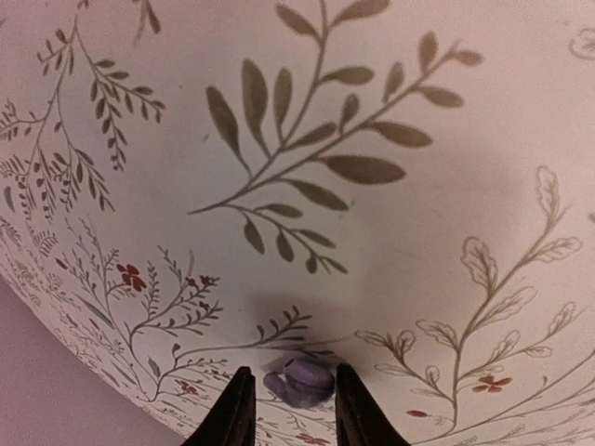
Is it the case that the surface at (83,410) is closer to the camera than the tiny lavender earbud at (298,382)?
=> No
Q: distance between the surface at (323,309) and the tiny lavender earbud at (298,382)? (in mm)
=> That's roughly 31 millimetres.
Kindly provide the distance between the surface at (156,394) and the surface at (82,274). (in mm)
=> I'd say 130 millimetres.
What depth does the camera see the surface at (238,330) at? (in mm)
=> Somewhere near 98 millimetres.
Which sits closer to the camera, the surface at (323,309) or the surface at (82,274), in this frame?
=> The surface at (323,309), I think.
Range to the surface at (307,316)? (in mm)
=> 82 millimetres or so.
